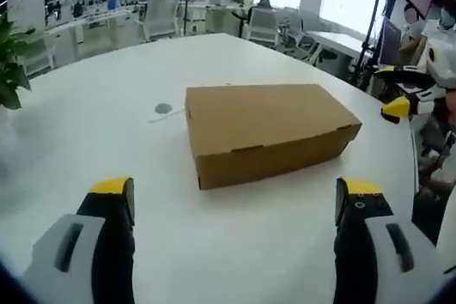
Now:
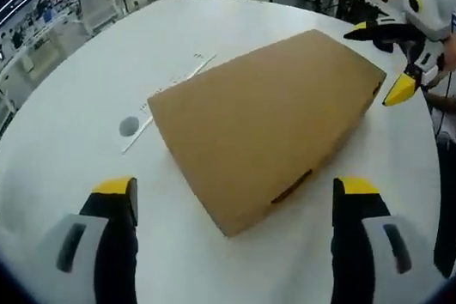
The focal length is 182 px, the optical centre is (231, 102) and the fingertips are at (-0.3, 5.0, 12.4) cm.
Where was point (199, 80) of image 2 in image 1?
[224, 88]
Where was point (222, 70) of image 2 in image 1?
[241, 88]
